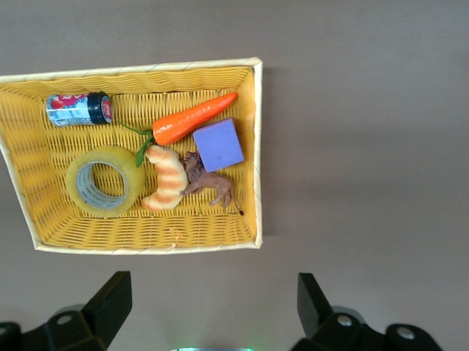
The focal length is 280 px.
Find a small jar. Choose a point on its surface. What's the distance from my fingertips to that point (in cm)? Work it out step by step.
Where the fingertips would meet: at (217, 279), depth ≈ 16.4 cm
Small jar: at (90, 109), depth ≈ 40.6 cm
Ahead = object depth − fingertip depth = 40.6 − 16.4 = 24.2 cm
Right of the fingertips ≈ -19.9 cm
Down from the fingertips ≈ -15.7 cm
Distance = √(ahead² + right² + down²) = √(24.2² + (-19.9)² + (-15.7)²) = 35.0 cm
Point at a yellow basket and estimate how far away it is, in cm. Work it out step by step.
Position in the image: (39, 150)
Edge pixels: (8, 169), (259, 152)
Apparent size = √((259 − 8)² + (169 − 152)²) = 252 px
Real size ≈ 38.4 cm
Distance = focal length × real size ÷ apparent size = 280 × 38.4 ÷ 252 = 42.7 cm
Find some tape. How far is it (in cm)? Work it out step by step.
Position in the image: (101, 205)
Edge pixels: (74, 201), (134, 163)
Apparent size = √((134 − 74)² + (201 − 163)²) = 71 px
Real size ≈ 11.6 cm
Distance = focal length × real size ÷ apparent size = 280 × 11.6 ÷ 71 = 45.7 cm
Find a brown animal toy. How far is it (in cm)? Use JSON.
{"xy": [199, 178], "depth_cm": 46.0}
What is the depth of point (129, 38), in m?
0.42
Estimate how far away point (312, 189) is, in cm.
50.5
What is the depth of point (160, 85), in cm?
41.8
